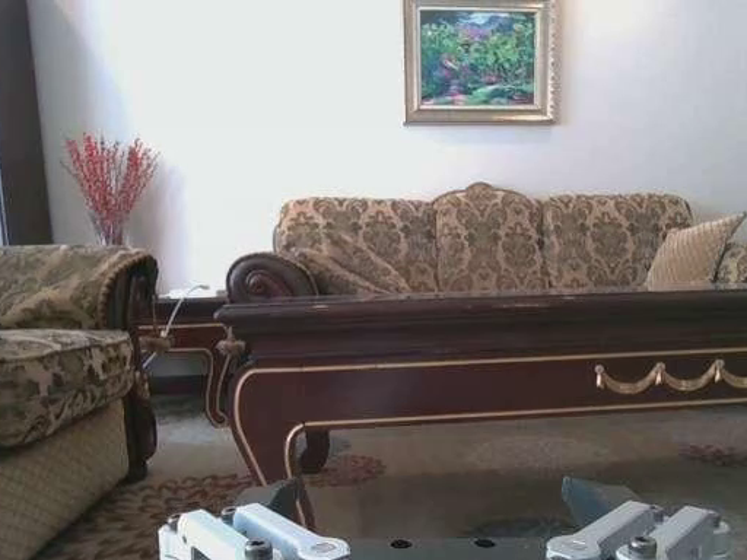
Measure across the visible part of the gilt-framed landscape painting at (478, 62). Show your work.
Real size ≈ 80.7 cm
Opposite edges: (404, 62), (558, 62)
Size in the image = 558 − 404 = 154 px
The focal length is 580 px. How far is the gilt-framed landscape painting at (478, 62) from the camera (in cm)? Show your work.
Depth = focal length × real size / size in the image = 580 × 80.7 / 154 = 303.9 cm
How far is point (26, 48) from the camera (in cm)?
271.7
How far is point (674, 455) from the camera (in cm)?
172.3
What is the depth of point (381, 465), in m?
1.74
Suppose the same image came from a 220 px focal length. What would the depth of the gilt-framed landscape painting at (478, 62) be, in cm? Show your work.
Depth = focal length × real size / size in the image = 220 × 80.7 / 154 = 115.3 cm
